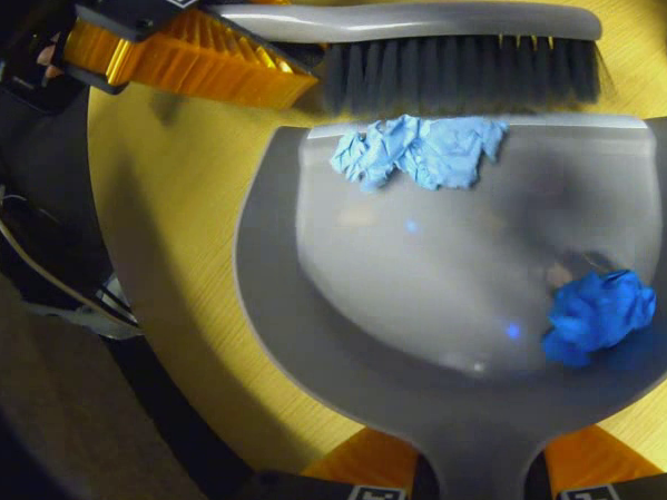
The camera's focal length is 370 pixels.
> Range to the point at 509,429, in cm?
I'd say 9.6 cm.
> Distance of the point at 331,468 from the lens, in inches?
It's 3.7 in away.
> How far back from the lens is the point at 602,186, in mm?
Approximately 129 mm.
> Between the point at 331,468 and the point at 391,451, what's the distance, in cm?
Straight line: 2.2 cm.
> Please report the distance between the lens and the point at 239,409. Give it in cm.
The depth is 20.7 cm.
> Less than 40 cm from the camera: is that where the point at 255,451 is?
Yes.
